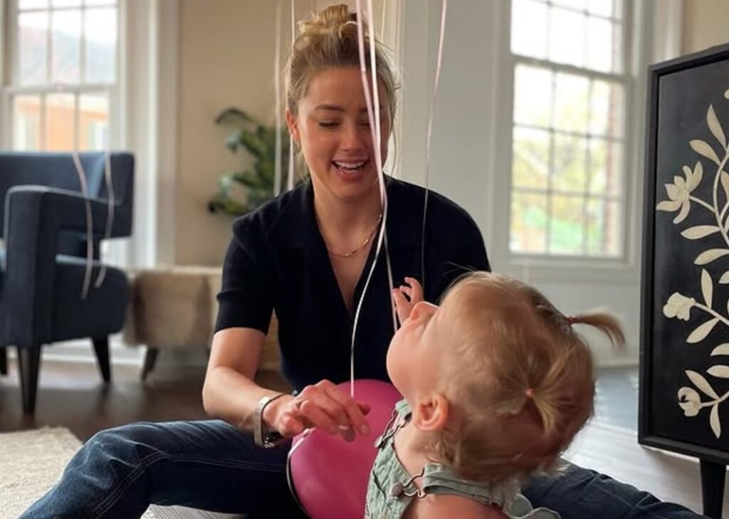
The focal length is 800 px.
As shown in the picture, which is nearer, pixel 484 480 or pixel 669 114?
pixel 484 480

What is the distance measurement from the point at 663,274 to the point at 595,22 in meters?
2.06

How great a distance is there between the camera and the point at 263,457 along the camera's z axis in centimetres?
106

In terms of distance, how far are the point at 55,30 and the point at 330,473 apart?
2.67 meters

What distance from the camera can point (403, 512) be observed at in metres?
0.74

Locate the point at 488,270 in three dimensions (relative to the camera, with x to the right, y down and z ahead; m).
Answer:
(0.17, 0.01, 1.09)

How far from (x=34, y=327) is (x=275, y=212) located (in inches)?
48.0

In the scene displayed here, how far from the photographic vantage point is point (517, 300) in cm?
72

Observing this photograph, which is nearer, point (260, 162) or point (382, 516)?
point (382, 516)

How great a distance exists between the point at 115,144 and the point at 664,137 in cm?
228

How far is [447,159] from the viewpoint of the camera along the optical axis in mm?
1596

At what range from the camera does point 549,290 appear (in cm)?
300

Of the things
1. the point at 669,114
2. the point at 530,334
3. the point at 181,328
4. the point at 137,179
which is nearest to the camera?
the point at 530,334

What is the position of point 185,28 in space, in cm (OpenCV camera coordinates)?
(-64, -83, 287)

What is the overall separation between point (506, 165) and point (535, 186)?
2.43 feet

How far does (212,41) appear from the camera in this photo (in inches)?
111

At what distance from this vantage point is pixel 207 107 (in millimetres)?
2914

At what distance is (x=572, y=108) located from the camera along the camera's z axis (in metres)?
3.21

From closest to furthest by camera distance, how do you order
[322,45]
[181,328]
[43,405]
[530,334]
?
[530,334] < [322,45] < [43,405] < [181,328]

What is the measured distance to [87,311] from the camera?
229 cm

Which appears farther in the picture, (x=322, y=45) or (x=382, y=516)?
(x=322, y=45)

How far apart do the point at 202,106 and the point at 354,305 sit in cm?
203

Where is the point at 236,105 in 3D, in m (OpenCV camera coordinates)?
(-0.46, -0.56, 2.90)
